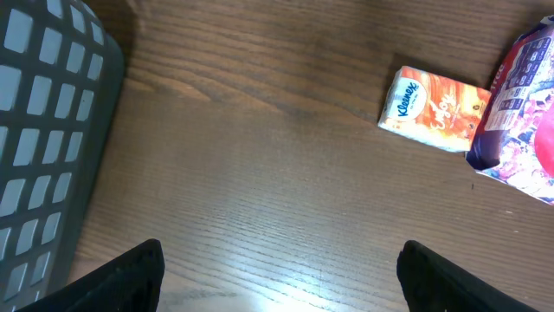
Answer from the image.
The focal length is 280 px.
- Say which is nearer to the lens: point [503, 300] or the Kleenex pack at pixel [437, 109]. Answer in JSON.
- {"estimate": "point [503, 300]"}
